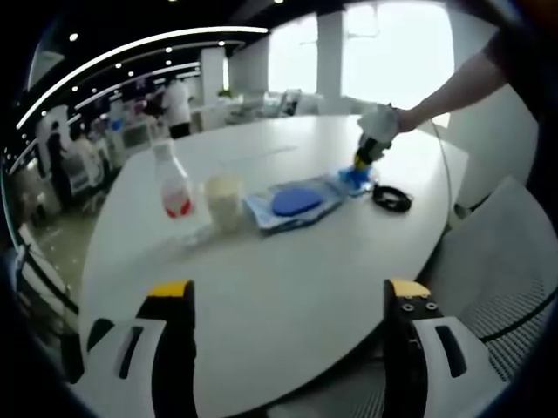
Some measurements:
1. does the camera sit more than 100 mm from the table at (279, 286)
yes
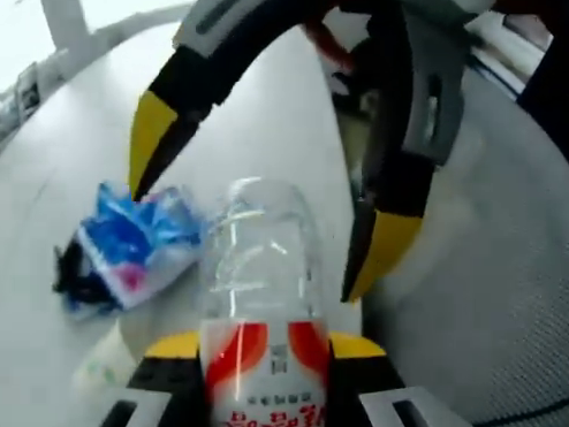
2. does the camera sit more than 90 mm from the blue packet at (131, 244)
yes
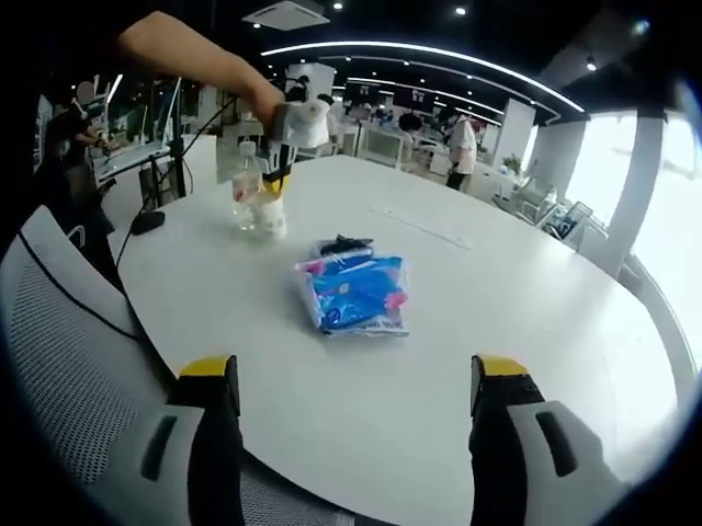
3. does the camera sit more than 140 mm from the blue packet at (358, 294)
yes
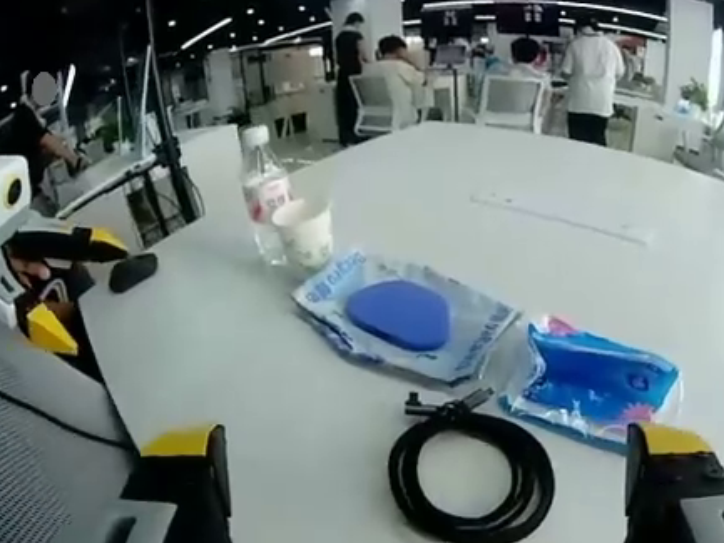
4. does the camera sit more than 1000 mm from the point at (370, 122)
yes
